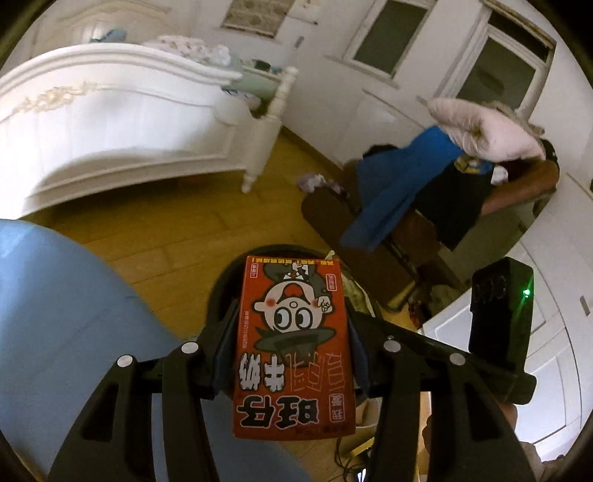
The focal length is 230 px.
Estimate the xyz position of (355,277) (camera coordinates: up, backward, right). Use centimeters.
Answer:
(-15.2, -111.6, 32.7)

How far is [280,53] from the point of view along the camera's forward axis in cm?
176.0

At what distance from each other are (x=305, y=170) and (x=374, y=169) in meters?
0.986

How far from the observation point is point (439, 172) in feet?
2.060

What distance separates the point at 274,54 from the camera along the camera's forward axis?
69.52 inches

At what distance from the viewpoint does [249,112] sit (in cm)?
86.3

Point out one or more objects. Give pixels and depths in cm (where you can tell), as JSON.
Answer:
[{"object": "dark chair", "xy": [389, 237]}, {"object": "black trash bin", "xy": [222, 286], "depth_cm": 29.2}, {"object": "white bed footboard", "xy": [111, 122]}, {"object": "red milk carton", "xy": [293, 345], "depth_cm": 8.8}]

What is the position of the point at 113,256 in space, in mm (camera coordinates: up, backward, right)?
(-35, -671, -676)

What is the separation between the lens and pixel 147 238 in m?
0.788

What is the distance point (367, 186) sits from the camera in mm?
889

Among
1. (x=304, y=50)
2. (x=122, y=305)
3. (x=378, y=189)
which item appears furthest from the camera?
(x=304, y=50)

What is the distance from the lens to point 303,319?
95mm

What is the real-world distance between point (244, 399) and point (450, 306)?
3.480 ft

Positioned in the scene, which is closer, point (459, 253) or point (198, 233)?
point (198, 233)

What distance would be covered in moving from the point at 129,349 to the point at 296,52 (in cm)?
262.2

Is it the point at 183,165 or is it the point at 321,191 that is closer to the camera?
the point at 183,165

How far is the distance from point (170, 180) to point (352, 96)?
151.2 centimetres

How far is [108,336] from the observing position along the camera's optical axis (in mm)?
99
